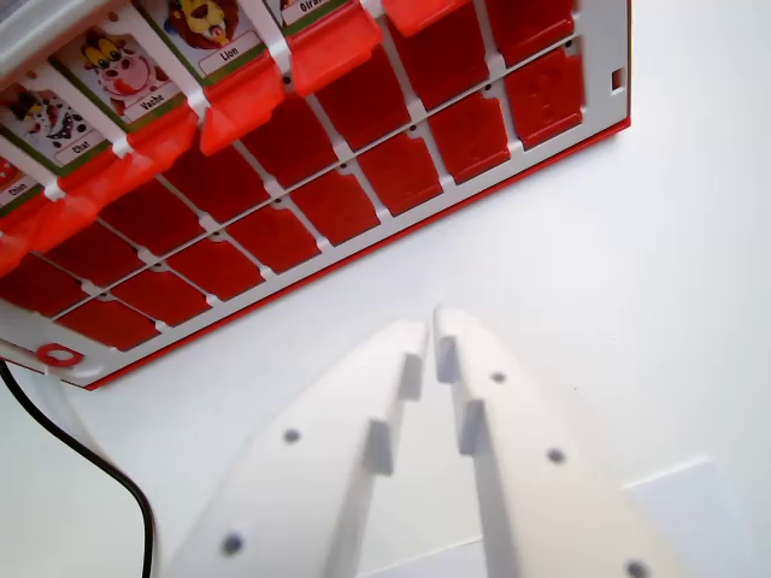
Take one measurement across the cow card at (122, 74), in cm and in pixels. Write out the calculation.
True size ≈ 2.4 cm
Opposite edges: (95, 102), (145, 51)
Size in pixels = √((145 − 95)² + (102 − 51)²) = 71 px
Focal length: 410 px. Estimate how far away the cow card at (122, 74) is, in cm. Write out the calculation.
Depth = focal length × true size ÷ size in pixels = 410 × 2.4 ÷ 71 = 13.9 cm
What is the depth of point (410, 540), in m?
0.22
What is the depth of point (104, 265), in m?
0.17
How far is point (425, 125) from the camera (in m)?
0.16
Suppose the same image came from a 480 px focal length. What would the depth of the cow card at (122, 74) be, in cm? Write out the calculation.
Depth = focal length × true size ÷ size in pixels = 480 × 2.4 ÷ 71 = 16.2 cm
